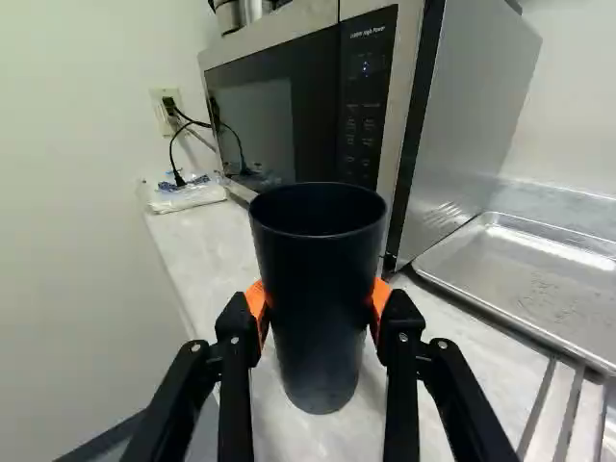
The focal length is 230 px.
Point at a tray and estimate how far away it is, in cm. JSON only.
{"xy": [542, 276], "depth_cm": 33.3}
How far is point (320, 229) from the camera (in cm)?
17.5
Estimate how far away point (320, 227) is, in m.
0.176
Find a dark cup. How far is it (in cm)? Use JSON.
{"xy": [313, 278], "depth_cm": 10.8}
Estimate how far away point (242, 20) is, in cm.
40.0
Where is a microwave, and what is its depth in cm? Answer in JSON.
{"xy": [390, 96], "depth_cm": 19.8}
